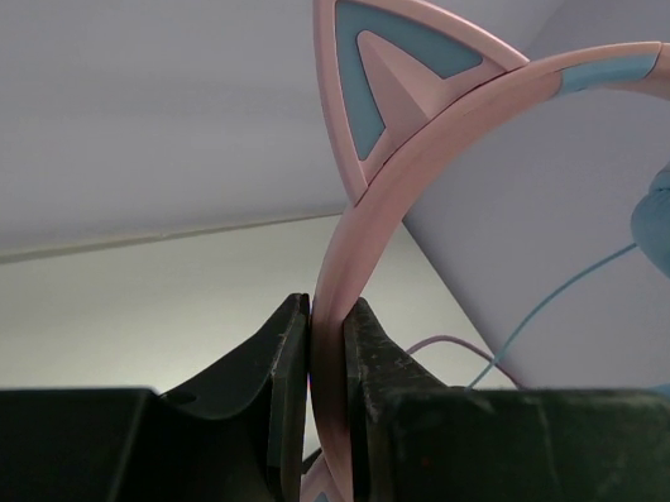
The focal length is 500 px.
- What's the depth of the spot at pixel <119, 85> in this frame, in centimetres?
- 53.5 cm
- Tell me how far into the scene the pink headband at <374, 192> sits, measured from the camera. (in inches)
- 4.7 in
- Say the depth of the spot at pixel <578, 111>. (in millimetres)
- 808 mm
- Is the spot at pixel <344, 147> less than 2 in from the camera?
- No
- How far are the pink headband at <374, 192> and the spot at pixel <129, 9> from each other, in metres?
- 0.462 m
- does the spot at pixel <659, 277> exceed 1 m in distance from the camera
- No
